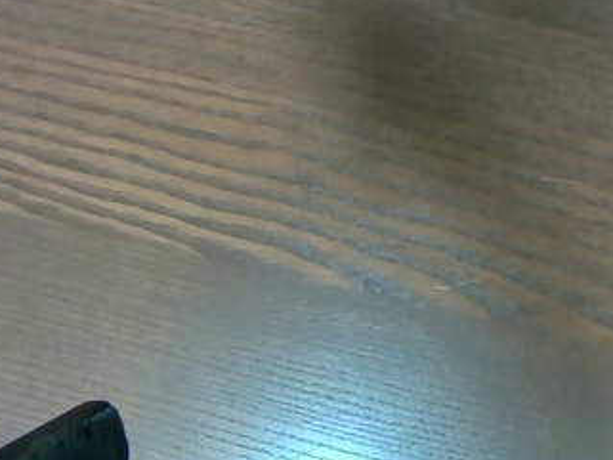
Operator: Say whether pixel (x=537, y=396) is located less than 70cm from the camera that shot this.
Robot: yes
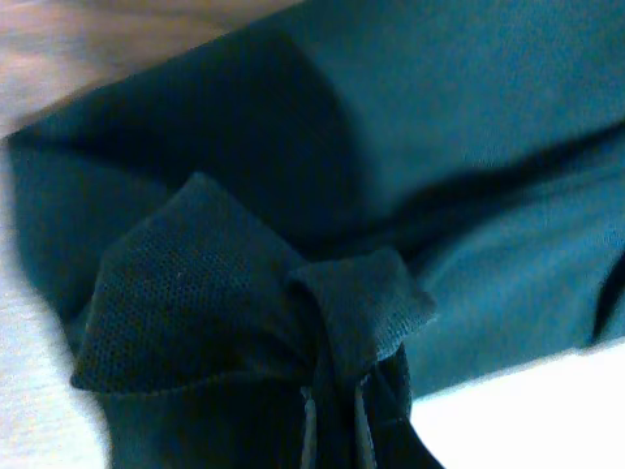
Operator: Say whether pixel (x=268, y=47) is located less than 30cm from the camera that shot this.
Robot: yes
